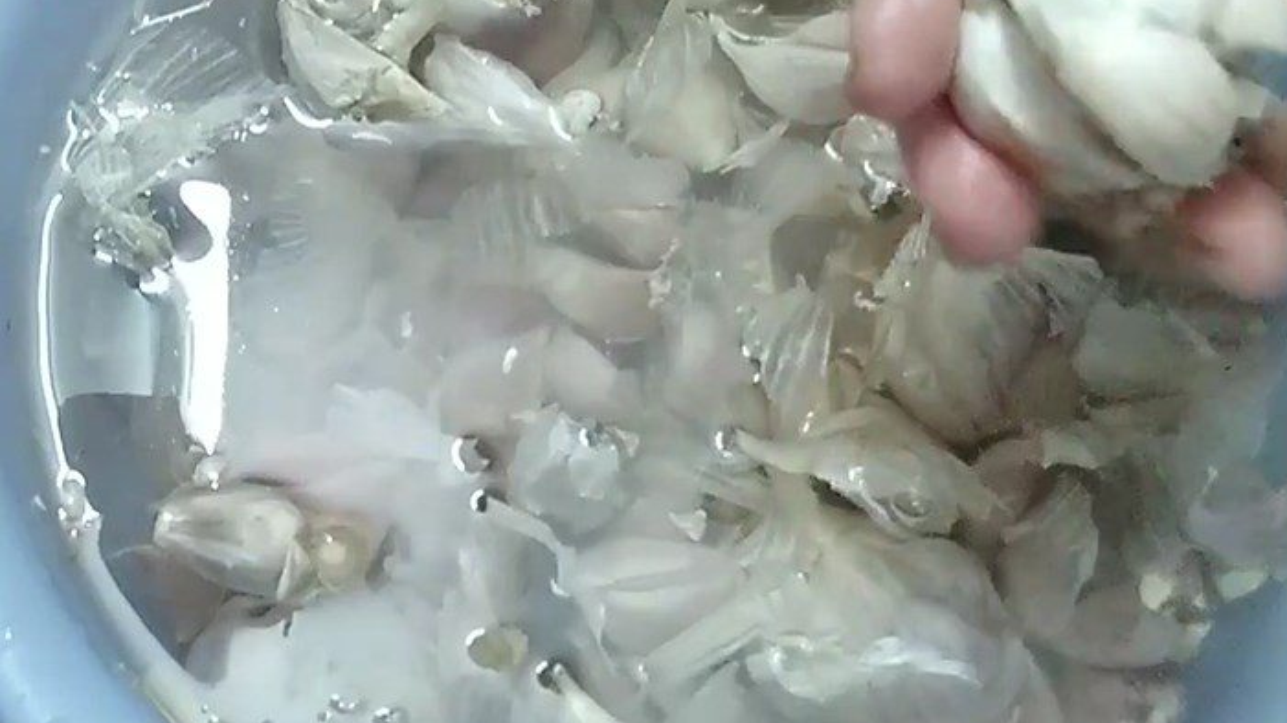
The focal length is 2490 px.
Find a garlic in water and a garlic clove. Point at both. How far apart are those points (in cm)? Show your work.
Garlic in water: pixel (261, 542), depth ≈ 35.8 cm
Garlic clove: pixel (347, 68), depth ≈ 38.7 cm
Difference across the image ≈ 7.3 cm
Depth difference = 38.7 − 35.8 = 2.9 cm
Distance = √(difference across the image² + depth difference²) = √(7.3² + 2.9²) = 7.9 cm
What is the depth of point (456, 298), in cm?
38.7
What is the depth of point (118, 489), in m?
0.37
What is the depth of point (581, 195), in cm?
38.9
